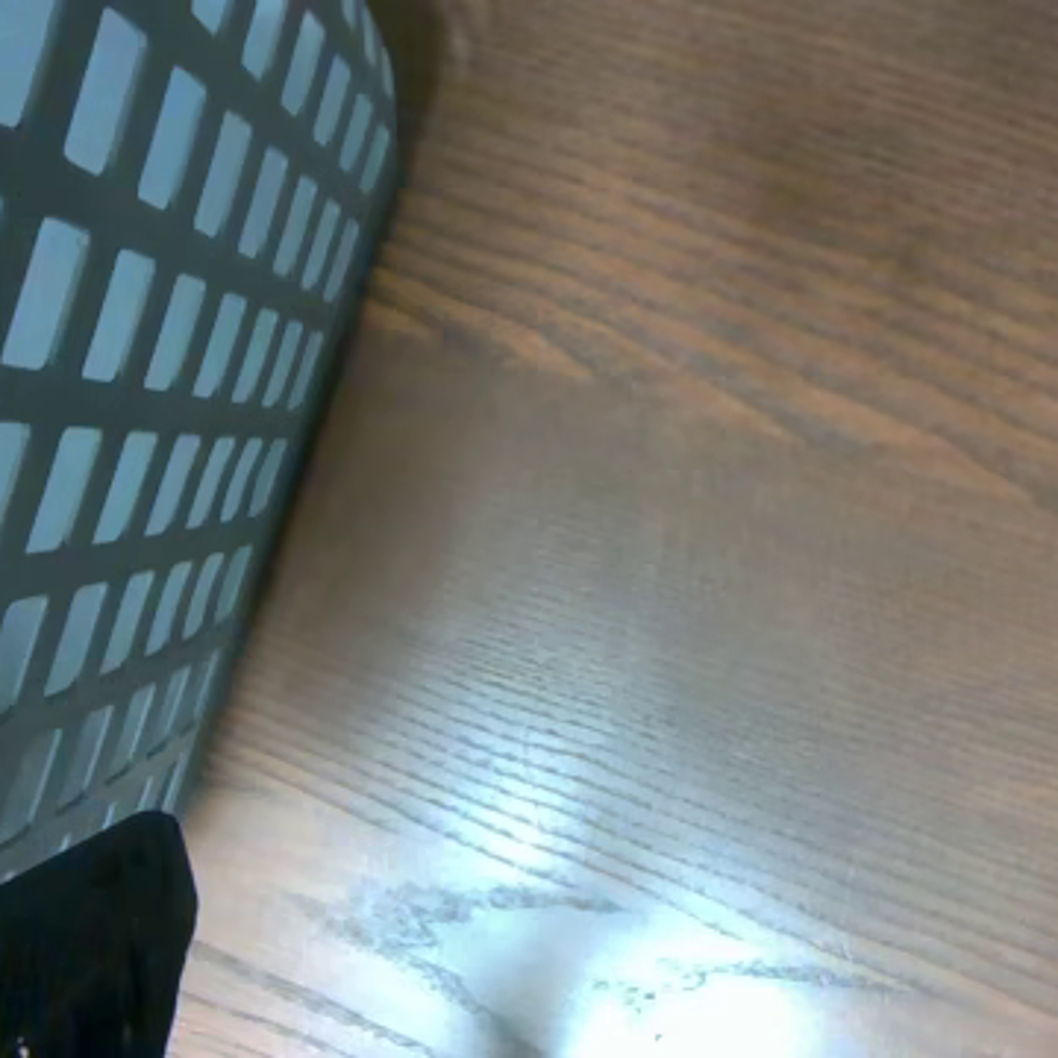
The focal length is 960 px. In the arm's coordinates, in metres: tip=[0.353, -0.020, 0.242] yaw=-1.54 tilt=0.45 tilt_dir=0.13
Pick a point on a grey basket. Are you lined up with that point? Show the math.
Grey basket: at (39, 195)
Where the gripper would land: (672, 620)
Gap right in the image ≈ -0.102 m
Gap up in the image ≈ 0.088 m
Image right, in the arm's axes = (cos(yaw), sin(yaw)) = (cos(-1.54), sin(-1.54)) = (0.031, -1.000)
Image up, in the arm's axes = (-sin(yaw), cos(yaw)) = (1.000, 0.031)
Move = gap right × image right + gap up × image up = -0.102 × (0.031, -1.000) + 0.088 × (1.000, 0.031) = (0.085, 0.105) m
Goal = tip + move = (0.353, -0.020) + (0.085, 0.105) = (0.438, 0.085) m
Distance to move = √(0.085² + 0.105²) = 0.135 m
Lined up (within 0.02 m)? 0.135 ≥ 0.02, so no
